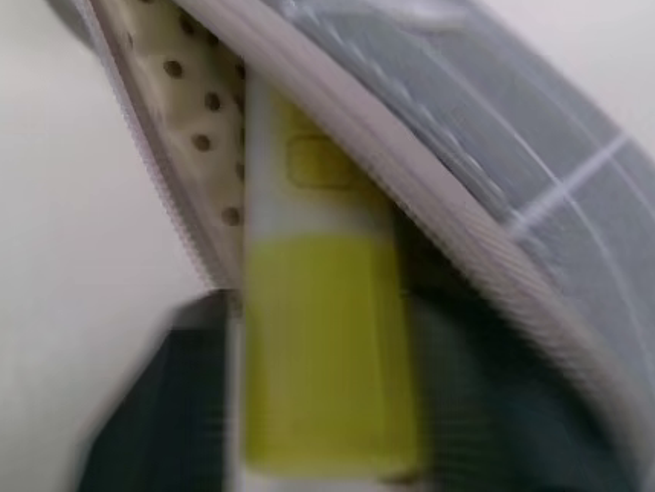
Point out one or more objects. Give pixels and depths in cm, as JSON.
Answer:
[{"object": "highlighter", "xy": [325, 346], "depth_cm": 8.7}]

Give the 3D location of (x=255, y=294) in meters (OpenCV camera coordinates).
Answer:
(-0.011, 0.007, 0.093)

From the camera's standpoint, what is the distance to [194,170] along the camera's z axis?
11.3cm

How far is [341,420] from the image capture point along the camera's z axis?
0.268ft

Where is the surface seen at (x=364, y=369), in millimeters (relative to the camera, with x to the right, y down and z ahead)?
(5, 17, 85)

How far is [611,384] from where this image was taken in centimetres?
6.8

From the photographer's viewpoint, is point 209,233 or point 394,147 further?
point 209,233

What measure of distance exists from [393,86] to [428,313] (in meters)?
0.031

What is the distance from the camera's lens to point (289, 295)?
9.1 cm

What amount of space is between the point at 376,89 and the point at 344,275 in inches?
1.19

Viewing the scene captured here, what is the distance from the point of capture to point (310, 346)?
8.7cm

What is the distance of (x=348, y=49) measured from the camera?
74mm

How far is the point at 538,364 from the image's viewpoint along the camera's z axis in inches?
2.85

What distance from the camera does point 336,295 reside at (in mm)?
91

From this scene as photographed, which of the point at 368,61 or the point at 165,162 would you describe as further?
the point at 165,162

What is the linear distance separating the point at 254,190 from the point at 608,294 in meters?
0.053

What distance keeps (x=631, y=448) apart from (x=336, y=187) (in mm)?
54
